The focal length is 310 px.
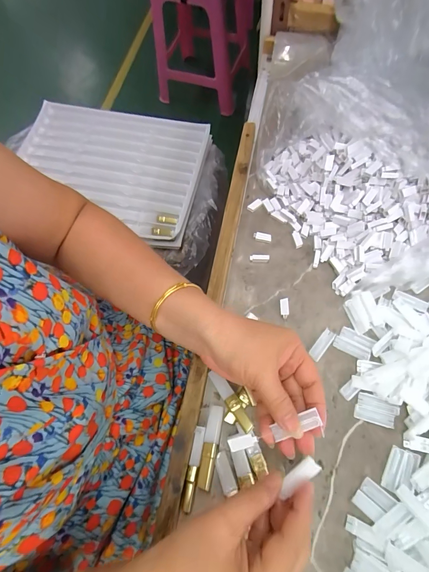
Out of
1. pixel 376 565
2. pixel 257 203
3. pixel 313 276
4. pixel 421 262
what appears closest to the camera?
pixel 376 565

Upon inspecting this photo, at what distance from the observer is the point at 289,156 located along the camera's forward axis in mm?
445

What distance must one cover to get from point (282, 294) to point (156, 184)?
0.433 metres

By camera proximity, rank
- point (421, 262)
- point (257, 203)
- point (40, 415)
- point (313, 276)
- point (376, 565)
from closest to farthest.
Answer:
point (40, 415), point (376, 565), point (421, 262), point (313, 276), point (257, 203)

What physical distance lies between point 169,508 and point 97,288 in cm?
21.8

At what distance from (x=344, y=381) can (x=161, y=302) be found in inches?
8.91

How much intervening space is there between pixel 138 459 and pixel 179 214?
0.441 metres

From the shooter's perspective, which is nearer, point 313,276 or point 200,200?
point 313,276

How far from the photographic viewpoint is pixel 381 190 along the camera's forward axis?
0.382 m

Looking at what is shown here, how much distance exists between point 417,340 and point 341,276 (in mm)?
112

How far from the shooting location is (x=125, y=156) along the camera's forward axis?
2.355ft

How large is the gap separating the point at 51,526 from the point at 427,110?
0.615 meters

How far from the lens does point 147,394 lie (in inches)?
15.42

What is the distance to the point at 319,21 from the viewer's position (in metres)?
0.544

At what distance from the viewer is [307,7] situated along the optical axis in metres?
0.543

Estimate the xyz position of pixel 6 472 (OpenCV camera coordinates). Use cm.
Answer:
(-13.0, 11.7, 20.8)

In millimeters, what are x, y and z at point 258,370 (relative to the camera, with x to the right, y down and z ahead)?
(36, 67, 244)

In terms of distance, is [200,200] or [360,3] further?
[200,200]

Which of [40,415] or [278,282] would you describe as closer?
[40,415]

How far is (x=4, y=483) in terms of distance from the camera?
0.664 feet

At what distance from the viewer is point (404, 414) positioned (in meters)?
0.323

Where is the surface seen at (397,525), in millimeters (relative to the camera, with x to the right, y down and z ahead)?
(174, 226, 284)

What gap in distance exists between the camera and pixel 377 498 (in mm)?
298
